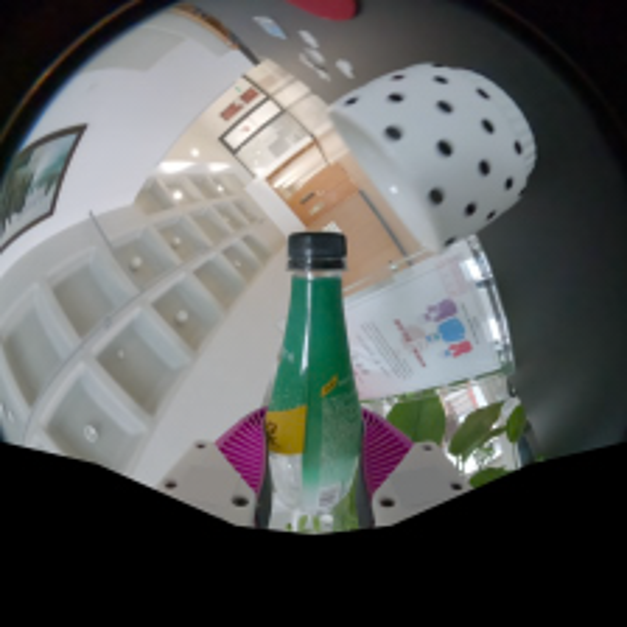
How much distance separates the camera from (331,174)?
6.345 meters

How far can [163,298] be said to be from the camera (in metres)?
3.138

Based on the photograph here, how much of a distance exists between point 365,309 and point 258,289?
4.541m

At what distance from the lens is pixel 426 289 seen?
0.287 metres

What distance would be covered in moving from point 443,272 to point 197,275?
4.403 m

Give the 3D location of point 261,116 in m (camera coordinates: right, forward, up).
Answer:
(-1.672, 5.761, 6.297)

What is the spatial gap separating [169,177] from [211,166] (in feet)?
5.116

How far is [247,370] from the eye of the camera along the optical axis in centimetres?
335.3

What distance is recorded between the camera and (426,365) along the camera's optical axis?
0.357 metres

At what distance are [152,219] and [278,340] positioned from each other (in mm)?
3109

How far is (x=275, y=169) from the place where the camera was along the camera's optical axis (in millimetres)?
6645

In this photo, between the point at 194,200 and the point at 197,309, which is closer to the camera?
the point at 197,309

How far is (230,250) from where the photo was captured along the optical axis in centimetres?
516.9

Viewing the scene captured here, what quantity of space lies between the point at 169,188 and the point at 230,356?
159.26 inches

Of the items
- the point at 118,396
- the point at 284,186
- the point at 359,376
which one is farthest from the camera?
the point at 284,186

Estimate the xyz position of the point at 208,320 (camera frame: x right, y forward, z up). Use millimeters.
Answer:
(-1685, 3669, -122)

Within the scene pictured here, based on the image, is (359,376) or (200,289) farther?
(200,289)

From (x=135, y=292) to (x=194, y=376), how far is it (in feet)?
4.274

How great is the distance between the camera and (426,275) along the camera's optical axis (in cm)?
27.7

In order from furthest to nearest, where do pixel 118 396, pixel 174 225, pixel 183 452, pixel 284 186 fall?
pixel 284 186 > pixel 174 225 > pixel 183 452 > pixel 118 396

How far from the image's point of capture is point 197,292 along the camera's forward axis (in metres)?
3.500

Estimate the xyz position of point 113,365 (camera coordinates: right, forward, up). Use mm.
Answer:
(-2242, 1974, -586)

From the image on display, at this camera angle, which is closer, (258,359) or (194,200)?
(258,359)
